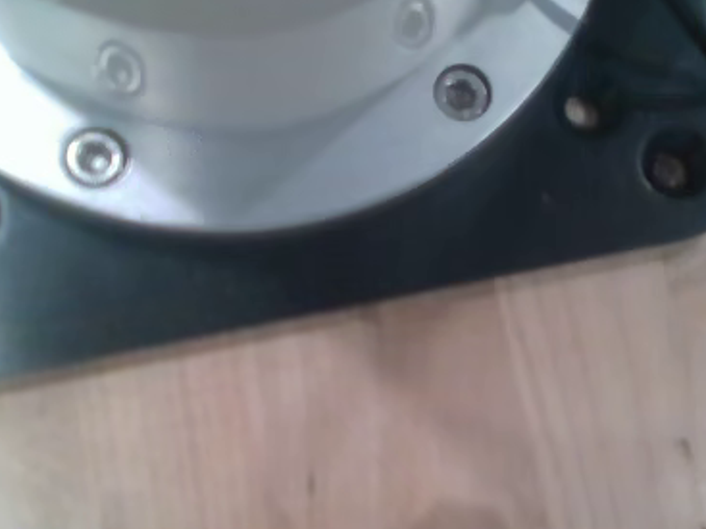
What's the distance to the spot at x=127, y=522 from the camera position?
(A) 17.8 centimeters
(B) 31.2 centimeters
A
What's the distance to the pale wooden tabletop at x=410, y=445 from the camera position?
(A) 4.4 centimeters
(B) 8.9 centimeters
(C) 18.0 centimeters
C
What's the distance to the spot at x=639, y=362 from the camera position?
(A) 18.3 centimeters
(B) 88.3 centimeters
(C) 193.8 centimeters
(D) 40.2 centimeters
A
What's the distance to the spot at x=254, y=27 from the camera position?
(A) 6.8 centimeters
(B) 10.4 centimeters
B
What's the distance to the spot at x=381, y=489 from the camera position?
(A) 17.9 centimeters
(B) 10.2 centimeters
A
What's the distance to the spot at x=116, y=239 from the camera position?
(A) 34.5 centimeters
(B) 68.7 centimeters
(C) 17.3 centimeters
C
